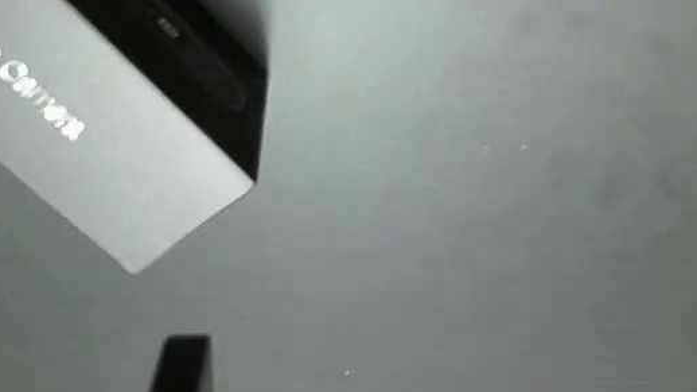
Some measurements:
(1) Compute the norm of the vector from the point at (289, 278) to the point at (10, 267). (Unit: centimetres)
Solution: Best guess: 16.0 cm.
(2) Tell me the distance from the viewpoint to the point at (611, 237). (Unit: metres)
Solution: Somewhere near 0.544 m.
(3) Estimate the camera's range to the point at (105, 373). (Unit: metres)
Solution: It's roughly 0.601 m from the lens.
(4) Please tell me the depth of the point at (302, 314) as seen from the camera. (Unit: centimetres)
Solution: Roughly 57.4 cm from the viewpoint.
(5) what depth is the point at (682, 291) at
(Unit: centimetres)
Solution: Roughly 56.7 cm.
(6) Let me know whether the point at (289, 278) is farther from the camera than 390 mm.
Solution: Yes
